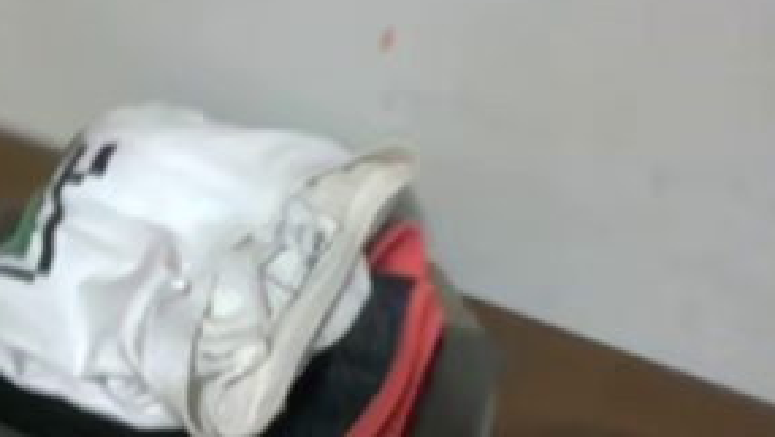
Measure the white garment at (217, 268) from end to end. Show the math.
Actual size ≈ 18.2 cm
Edges: (31, 205), (356, 316)
Apparent size = √((356 - 31)² + (316 - 205)²) = 343 px
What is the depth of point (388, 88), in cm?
54.2
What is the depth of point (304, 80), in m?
0.559
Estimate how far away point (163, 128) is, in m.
0.493
